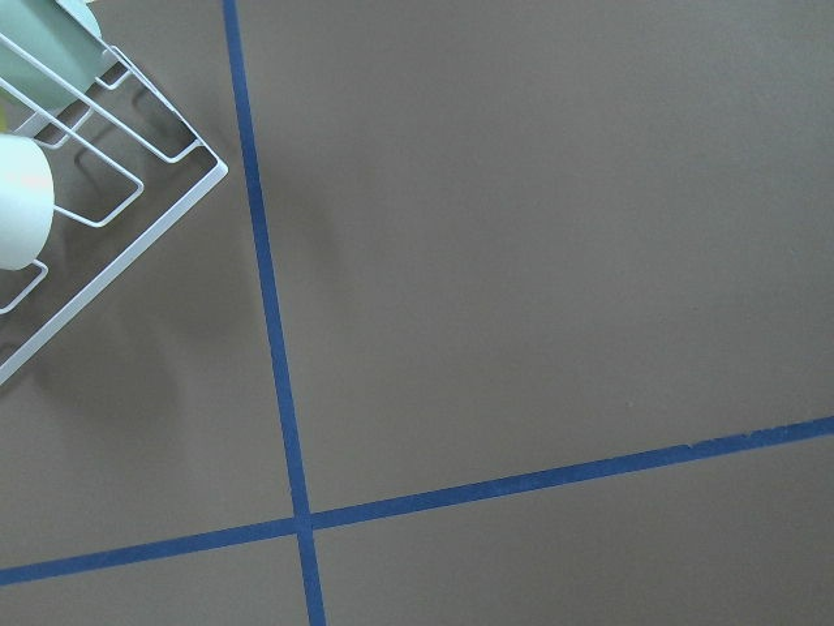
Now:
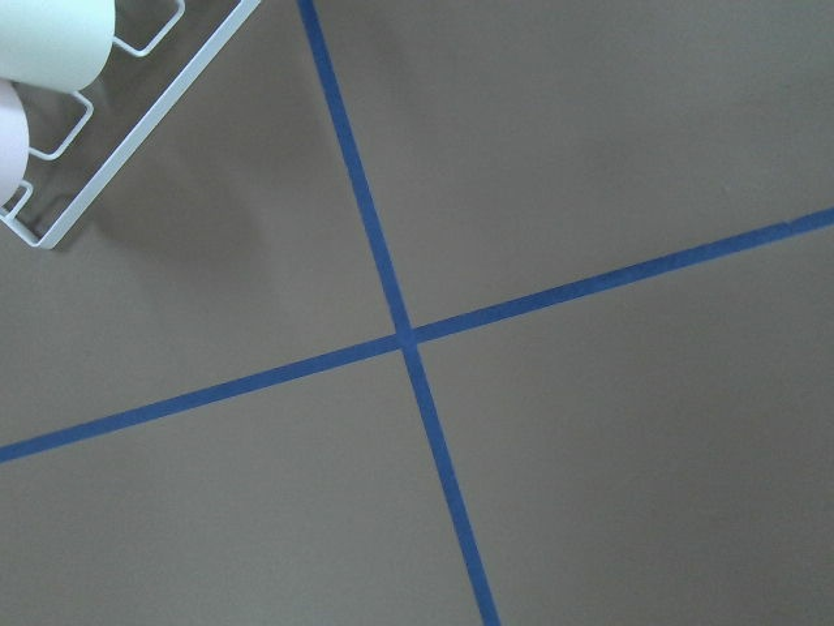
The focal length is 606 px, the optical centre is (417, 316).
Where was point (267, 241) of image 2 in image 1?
[185, 410]
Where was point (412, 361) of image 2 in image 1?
[306, 548]
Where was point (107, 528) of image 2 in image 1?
out of view
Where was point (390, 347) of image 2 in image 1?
[286, 530]
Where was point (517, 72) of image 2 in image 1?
[436, 274]
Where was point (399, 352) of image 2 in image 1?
[294, 537]
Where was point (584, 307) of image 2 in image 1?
[481, 510]
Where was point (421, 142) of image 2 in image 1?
[340, 330]
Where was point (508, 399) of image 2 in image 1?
[397, 600]
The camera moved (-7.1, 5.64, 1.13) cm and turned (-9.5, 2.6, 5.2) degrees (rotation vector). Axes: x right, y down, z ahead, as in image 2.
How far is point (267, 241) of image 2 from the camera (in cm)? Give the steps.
Same point in image 1: (185, 410)
Lens distortion: small
Without the rotation = (185, 410) rotated by (9.5, -2.6, -5.2) degrees = (162, 332)
Disparity in x = 162 - 267 = -105 px
Pixels from centre = 162 - 417 = -255 px
Depth = (focal length * move right - pixels from centre * move ahead) / disparity = (606 * (-7.1) - (-255) * 1.13) / (-105) = (-4302.6 - (-288.15)) / (-105) = -4014.45 / (-105) = 38.2 cm
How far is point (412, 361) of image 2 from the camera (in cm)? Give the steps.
Same point in image 1: (306, 548)
Lens distortion: small
Without the rotation = (306, 548) rotated by (9.5, -2.6, -5.2) degrees = (300, 450)
Disparity in x = 300 - 412 = -112 px
Pixels from centre = 300 - 417 = -117 px
Depth = (focal length * move right - pixels from centre * move ahead) / disparity = (606 * (-7.1) - (-117) * 1.13) / (-112) = (-4302.6 - (-132.21)) / (-112) = -4170.39 / (-112) = 37.2 cm
